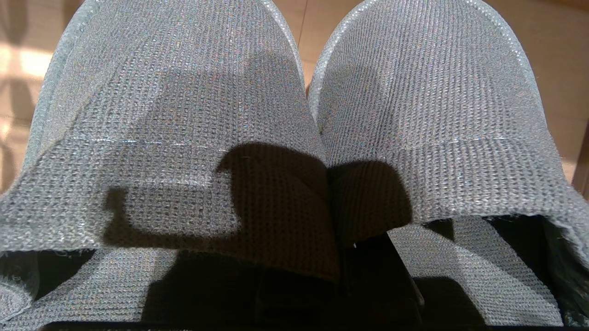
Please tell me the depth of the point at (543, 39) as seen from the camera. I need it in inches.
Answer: 20.1 in from the camera.
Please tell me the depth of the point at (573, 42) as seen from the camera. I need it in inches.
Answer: 20.1 in from the camera.
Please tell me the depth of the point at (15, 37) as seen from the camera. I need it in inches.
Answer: 19.2 in from the camera.
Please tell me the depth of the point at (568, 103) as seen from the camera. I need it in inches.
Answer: 20.6 in from the camera.
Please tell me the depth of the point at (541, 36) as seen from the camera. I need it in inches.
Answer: 20.0 in from the camera.
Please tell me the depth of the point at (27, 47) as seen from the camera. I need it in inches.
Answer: 19.2 in from the camera.
